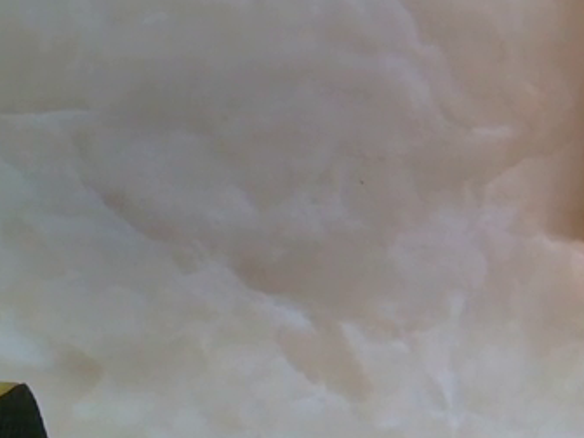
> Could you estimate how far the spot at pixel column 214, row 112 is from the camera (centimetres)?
Roughly 19.9 centimetres from the viewpoint.
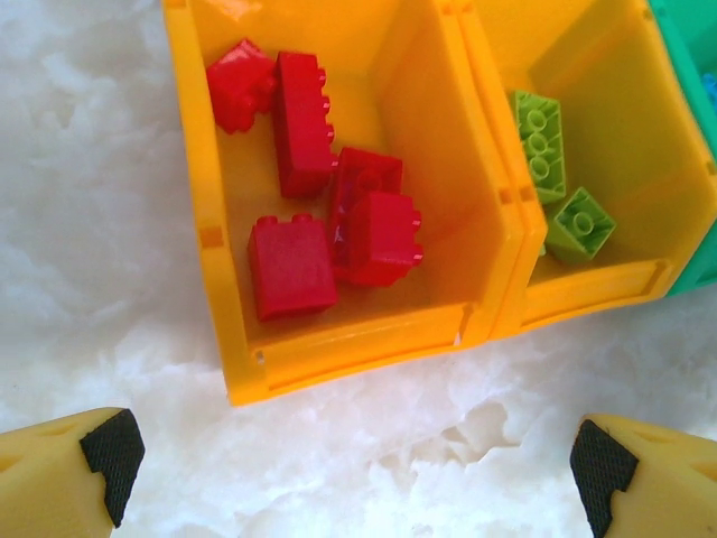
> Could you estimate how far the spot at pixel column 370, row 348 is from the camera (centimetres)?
Roughly 18.7 centimetres from the viewpoint.
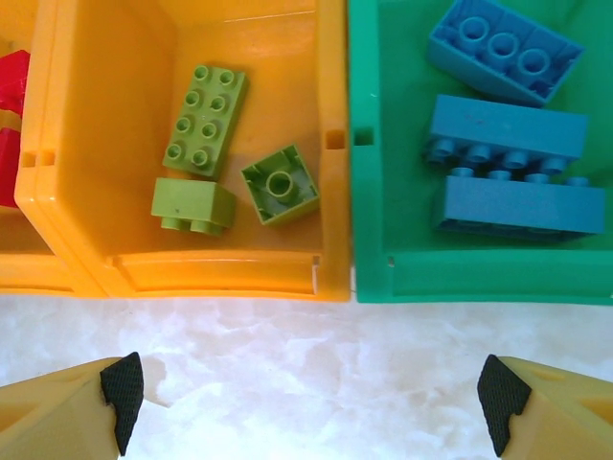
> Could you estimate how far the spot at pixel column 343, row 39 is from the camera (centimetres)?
Roughly 13.6 centimetres from the viewpoint.
